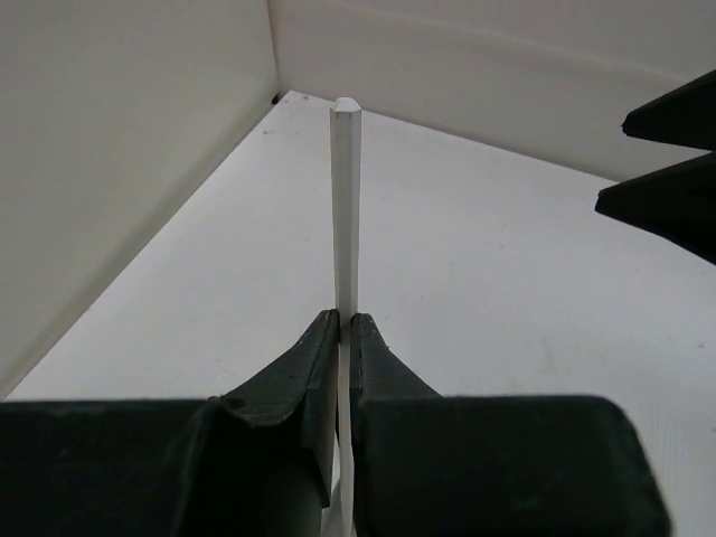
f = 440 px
Q: In terms of distance to the camera, which is greater: the spot at pixel (235, 213) or the spot at pixel (90, 73)?
A. the spot at pixel (90, 73) B. the spot at pixel (235, 213)
A: B.
Q: From the camera, how far is the spot at pixel (274, 476)?
A. 9 cm B. 5 cm
A: B.
Q: Would you say the spot at pixel (79, 297) is behind the spot at pixel (204, 219), depth-wise, from the camera's view?
A. No B. Yes
A: A.
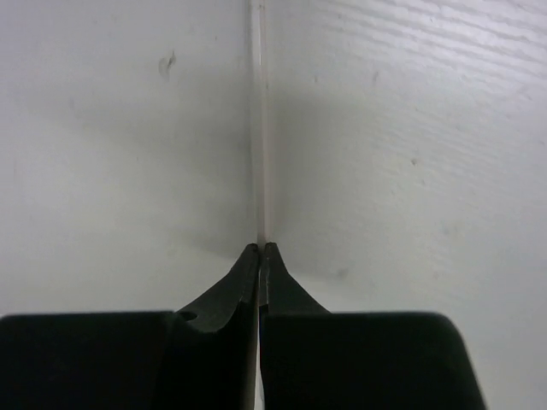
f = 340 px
Q: In terms of distance to the camera, which is greater: the spot at pixel (188, 141) or the spot at pixel (41, 218)?
A. the spot at pixel (41, 218) B. the spot at pixel (188, 141)
A: A.
Q: From the camera, how far is the spot at pixel (26, 66)?
A. 15 cm B. 8 cm
A: A.
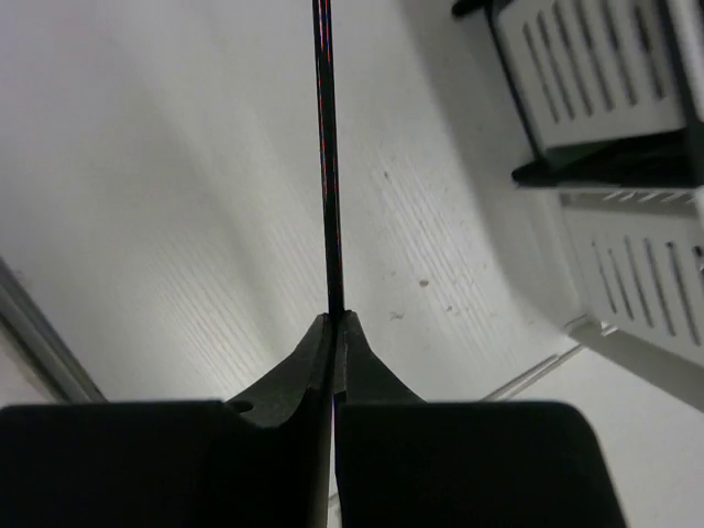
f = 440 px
Q: In terms of distance to the camera, which is greater: the spot at pixel (607, 208) or the spot at pixel (35, 238)?
A. the spot at pixel (35, 238) B. the spot at pixel (607, 208)
A: A.
Q: From the camera, how far is the spot at pixel (403, 172)?
A. 6 cm B. 27 cm C. 12 cm
A: B.
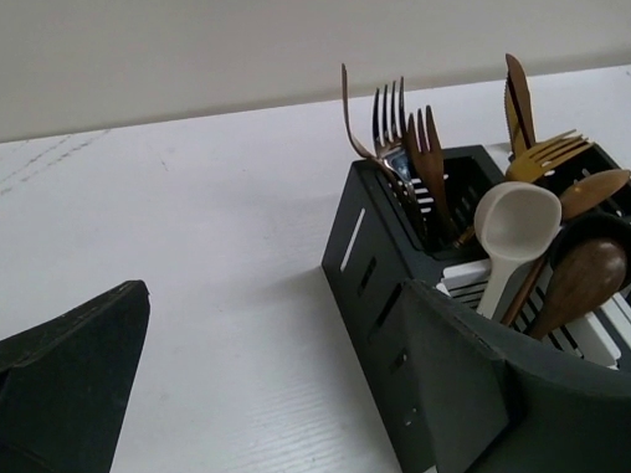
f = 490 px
Q: In terms of distance to the camera, which is greater: the spot at pixel (104, 406) or the spot at pixel (476, 119)?
A. the spot at pixel (104, 406) B. the spot at pixel (476, 119)
A: B.
Q: From the camera, how far is the spot at pixel (224, 150)?
A. 51 cm B. 32 cm
A: A.
